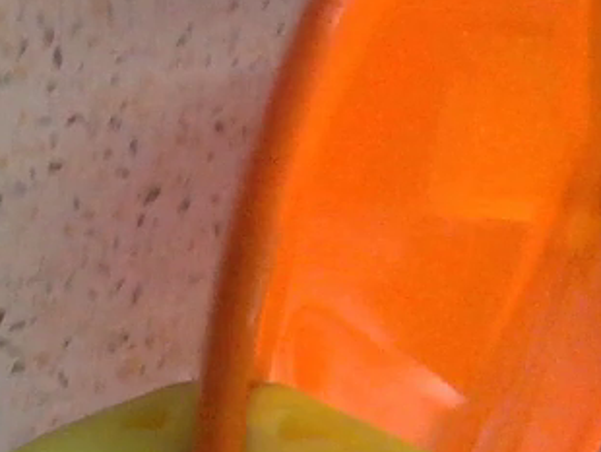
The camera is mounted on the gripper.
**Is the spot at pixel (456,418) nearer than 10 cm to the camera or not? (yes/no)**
no

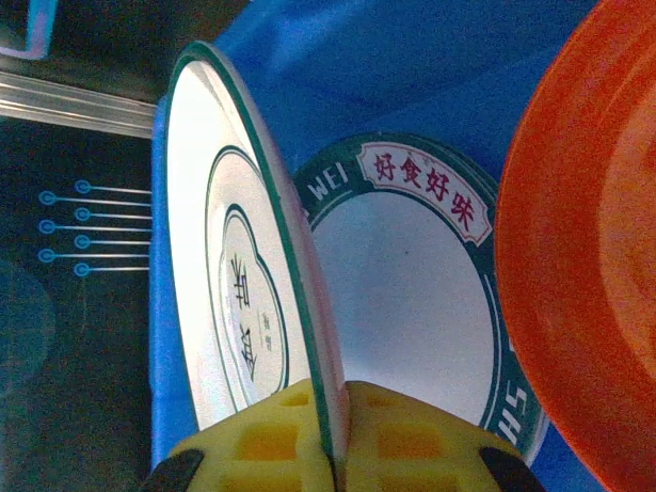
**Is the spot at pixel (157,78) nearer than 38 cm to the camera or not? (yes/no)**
no

